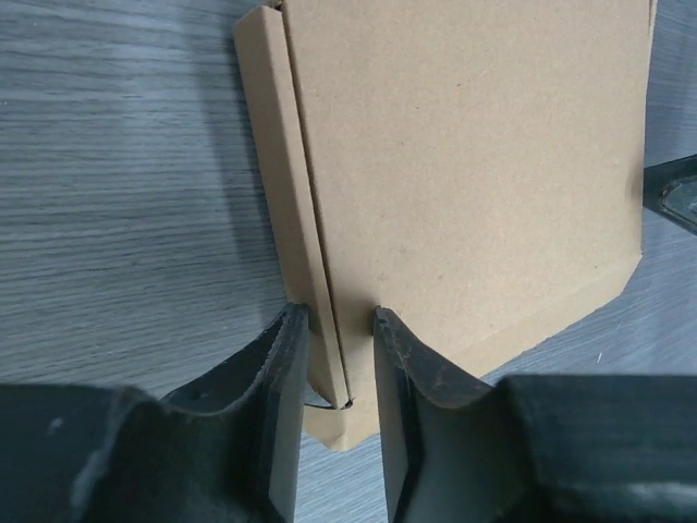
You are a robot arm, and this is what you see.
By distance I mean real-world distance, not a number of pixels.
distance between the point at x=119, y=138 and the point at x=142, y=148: 0.7 centimeters
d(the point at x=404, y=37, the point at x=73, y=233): 12.0 centimeters
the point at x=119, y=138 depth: 12.4 centimeters
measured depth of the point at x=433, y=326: 17.0 centimeters
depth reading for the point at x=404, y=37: 14.0 centimeters
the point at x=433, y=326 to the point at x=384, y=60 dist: 9.9 centimeters
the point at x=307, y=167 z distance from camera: 13.0 centimeters
